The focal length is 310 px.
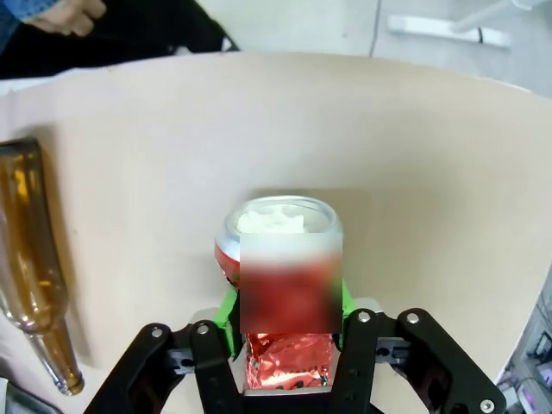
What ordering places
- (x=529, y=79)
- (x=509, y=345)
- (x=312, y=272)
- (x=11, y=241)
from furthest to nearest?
1. (x=529, y=79)
2. (x=509, y=345)
3. (x=11, y=241)
4. (x=312, y=272)

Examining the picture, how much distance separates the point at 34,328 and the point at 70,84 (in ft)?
0.497

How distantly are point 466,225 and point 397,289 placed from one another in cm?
5.1

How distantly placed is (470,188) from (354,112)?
0.072 metres

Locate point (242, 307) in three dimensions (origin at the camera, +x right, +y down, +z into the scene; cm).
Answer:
(-1.2, 3.4, 11.0)

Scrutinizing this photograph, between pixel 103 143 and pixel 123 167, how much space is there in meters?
0.018

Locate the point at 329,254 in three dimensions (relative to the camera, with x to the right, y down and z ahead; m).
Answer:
(0.019, 0.015, 0.109)

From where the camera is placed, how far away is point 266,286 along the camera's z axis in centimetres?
10.9

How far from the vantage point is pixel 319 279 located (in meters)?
0.108

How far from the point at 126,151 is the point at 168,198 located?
1.36 inches

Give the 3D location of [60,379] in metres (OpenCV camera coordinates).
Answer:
(-0.164, 0.127, 0.175)

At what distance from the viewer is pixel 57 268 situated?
16.6 centimetres

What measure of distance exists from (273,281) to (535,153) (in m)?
0.154

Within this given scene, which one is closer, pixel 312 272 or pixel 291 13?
pixel 312 272

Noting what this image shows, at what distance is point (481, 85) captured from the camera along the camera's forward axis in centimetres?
12.2

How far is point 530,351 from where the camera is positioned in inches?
40.56

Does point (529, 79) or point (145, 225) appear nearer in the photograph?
point (145, 225)

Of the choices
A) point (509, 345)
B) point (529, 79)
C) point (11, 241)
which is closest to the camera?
point (11, 241)

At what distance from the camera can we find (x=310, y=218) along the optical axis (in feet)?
0.404

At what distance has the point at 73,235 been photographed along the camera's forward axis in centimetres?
17.2

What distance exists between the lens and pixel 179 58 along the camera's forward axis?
0.134m

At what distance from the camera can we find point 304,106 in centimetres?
13.6

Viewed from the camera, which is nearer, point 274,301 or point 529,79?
point 274,301
